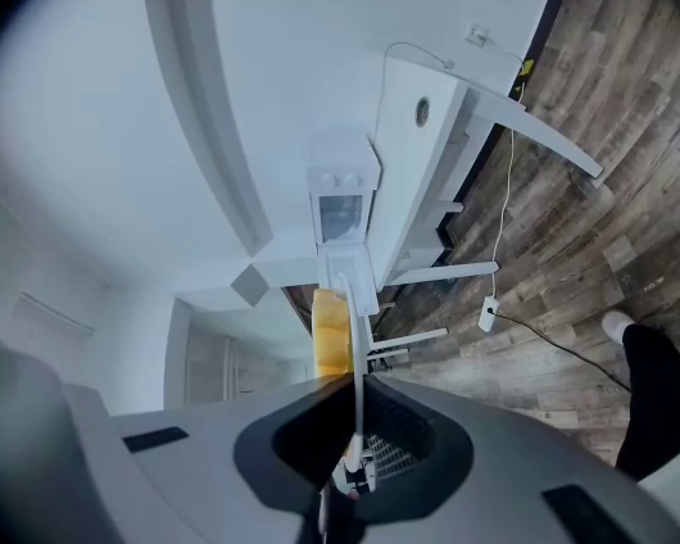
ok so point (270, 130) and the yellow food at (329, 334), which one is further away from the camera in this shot point (270, 130)
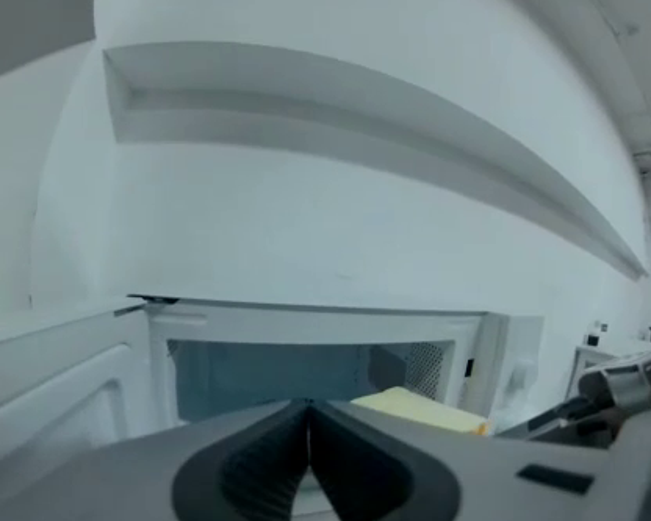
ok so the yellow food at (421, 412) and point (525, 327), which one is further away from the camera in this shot point (525, 327)
